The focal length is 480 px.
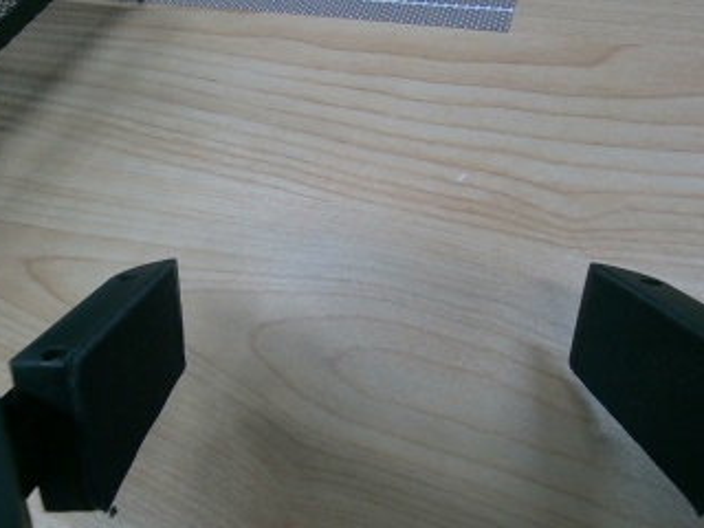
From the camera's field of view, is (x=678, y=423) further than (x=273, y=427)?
No

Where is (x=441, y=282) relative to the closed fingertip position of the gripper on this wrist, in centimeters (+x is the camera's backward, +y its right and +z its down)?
(-0.8, 1.9, -0.2)

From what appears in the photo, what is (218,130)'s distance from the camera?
0.156m

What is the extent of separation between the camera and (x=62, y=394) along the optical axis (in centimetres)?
5.9

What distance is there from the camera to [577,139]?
0.138 metres

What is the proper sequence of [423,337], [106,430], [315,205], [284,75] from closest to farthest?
[106,430] → [423,337] → [315,205] → [284,75]

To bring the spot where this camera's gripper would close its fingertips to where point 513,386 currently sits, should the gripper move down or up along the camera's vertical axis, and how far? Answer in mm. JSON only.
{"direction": "down", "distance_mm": 20}

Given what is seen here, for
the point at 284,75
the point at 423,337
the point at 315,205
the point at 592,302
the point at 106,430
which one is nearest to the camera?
the point at 106,430

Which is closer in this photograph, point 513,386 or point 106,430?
point 106,430

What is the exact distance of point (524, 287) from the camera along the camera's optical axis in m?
0.118

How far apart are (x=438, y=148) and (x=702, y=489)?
0.101 meters

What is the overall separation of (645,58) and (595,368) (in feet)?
0.360

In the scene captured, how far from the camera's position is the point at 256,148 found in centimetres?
15.0

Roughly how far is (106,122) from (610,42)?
0.560 ft

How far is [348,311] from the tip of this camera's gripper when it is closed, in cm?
1.0

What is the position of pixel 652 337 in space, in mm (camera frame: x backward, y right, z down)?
(-76, 46, 11)

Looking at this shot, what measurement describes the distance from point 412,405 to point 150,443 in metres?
0.060

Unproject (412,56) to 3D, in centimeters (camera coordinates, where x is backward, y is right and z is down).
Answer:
(-16.4, 2.0, -7.1)

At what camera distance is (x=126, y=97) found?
6.69 inches

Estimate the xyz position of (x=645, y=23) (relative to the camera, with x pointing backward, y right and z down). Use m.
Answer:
(-0.159, 0.095, -0.078)

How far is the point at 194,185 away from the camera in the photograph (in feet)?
0.476

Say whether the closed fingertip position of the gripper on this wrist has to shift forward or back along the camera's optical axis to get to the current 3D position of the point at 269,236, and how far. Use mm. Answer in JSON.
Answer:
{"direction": "forward", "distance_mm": 20}

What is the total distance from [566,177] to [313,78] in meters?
0.088

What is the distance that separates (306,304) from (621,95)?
0.111 m

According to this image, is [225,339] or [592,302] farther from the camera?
[225,339]

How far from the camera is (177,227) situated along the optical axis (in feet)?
0.452

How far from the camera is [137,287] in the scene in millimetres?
79
